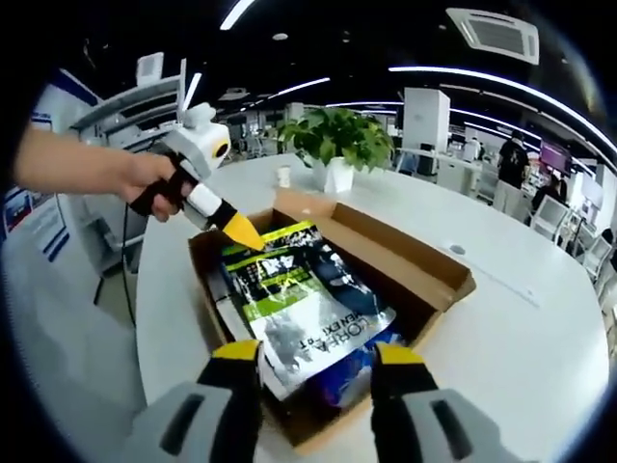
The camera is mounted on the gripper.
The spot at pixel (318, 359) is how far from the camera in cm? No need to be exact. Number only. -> 14
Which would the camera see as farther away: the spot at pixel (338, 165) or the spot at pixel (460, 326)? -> spot at pixel (338, 165)
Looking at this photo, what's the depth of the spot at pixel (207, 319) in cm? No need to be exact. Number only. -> 24
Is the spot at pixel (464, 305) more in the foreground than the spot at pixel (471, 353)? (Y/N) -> N
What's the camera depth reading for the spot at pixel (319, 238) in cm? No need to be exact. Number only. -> 23
